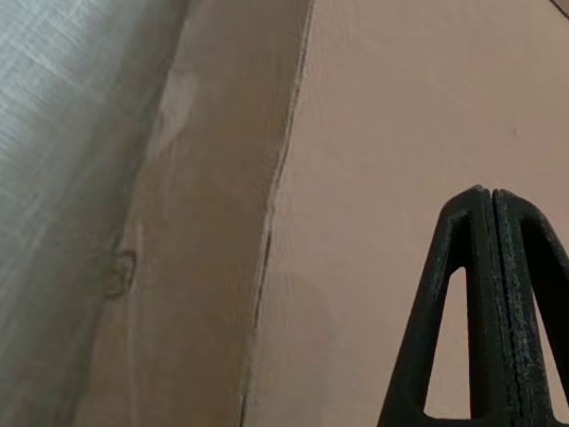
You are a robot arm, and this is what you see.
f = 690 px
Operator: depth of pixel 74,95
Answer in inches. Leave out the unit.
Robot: 7.8
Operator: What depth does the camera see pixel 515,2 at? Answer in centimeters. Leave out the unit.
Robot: 27.6
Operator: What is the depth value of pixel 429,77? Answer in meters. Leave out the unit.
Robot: 0.241
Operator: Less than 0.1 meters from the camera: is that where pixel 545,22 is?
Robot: No.
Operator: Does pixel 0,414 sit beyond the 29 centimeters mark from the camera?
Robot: No.
